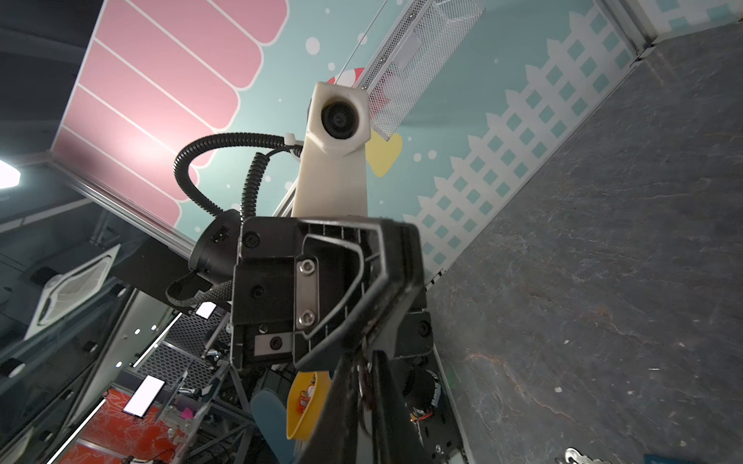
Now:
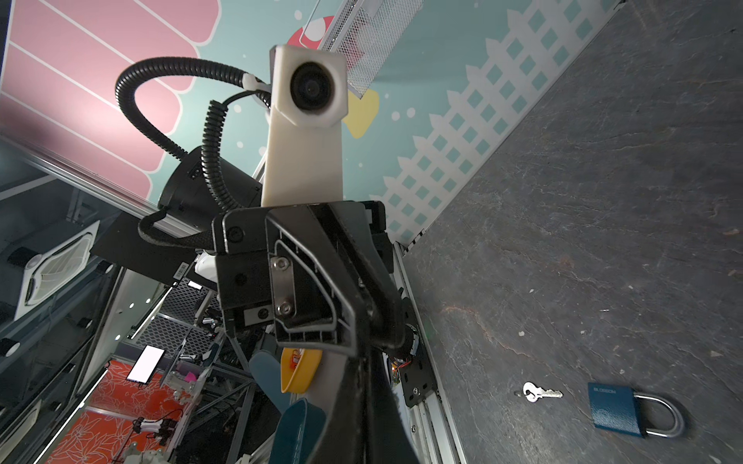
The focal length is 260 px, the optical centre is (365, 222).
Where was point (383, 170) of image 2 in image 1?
[403, 208]
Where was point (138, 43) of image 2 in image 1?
[186, 87]
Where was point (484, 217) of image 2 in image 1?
[508, 259]
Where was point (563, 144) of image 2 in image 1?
[589, 190]
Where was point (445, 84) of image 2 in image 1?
[466, 129]
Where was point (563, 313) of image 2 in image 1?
[605, 370]
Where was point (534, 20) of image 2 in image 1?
[552, 74]
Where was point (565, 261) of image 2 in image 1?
[602, 311]
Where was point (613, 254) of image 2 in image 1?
[656, 307]
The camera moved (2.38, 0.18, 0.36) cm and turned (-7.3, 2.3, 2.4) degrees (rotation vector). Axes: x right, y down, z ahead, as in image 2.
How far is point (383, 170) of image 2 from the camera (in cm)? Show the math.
Same point in image 1: (403, 208)
Lens distortion: small
With the camera's turn undone = (403, 208) rotated by (7.3, -2.3, -2.4) degrees = (392, 173)
Shift in x = 392 − 383 = 9 px, too small to triangulate
Depth by eye ≈ 68.1 cm
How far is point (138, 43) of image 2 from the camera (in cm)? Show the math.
Same point in image 1: (186, 87)
Lens distortion: small, but non-square pixels can throw off triangulation
Depth by eye ≈ 52.5 cm
